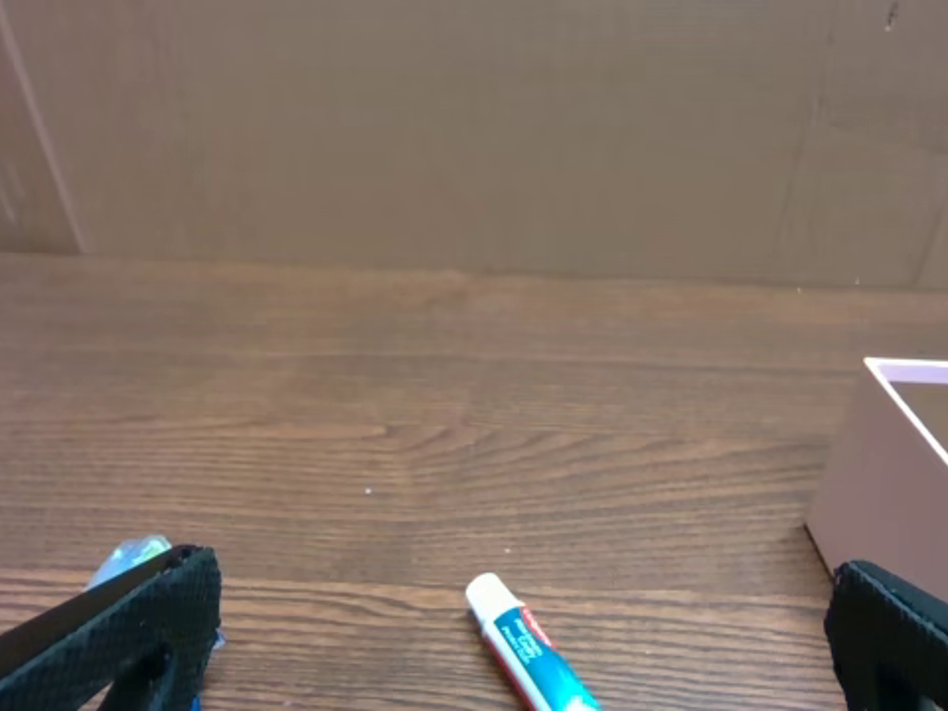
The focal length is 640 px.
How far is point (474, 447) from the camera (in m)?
0.385
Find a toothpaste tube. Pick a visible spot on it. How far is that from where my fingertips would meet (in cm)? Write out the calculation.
Where the fingertips would meet: at (515, 584), depth: about 9.5 cm
Toothpaste tube: at (526, 654), depth: about 24.3 cm
Forward = object depth - fingertip depth = 24.3 - 9.5 = 14.8 cm
Right of the fingertips: about 0.3 cm
Down from the fingertips: about 7.9 cm
Straight-line distance = sqrt(forward^2 + right^2 + down^2) = sqrt(14.8^2 + 0.3^2 + 7.9^2) = 16.8 cm
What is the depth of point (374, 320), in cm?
51.8
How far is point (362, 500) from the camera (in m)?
0.343
